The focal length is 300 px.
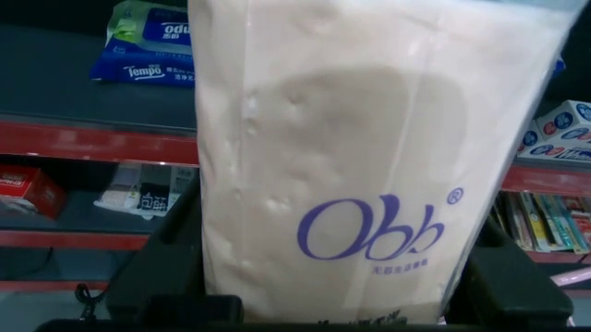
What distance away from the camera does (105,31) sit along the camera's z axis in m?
0.393

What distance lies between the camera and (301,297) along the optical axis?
0.074 m

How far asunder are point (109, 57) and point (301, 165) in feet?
1.170

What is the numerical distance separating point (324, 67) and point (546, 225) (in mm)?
1084

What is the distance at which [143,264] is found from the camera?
0.238 ft

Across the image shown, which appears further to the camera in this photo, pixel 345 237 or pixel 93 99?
pixel 93 99

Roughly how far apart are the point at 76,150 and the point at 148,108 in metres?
0.091

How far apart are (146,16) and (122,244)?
0.528 meters

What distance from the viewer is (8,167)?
0.571 metres

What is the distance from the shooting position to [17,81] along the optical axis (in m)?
0.332

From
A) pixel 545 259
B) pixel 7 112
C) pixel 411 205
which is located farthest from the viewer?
pixel 545 259

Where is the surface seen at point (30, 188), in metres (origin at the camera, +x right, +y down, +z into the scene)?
(-0.507, 0.043, 0.568)

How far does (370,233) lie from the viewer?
0.066 meters

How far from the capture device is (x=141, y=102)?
13.71 inches

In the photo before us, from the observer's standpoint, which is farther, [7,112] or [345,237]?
[7,112]

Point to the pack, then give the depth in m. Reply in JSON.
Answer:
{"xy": [360, 148], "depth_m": 0.058}

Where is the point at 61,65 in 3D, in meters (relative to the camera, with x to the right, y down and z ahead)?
(-0.280, -0.121, 0.354)

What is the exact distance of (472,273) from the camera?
0.075m
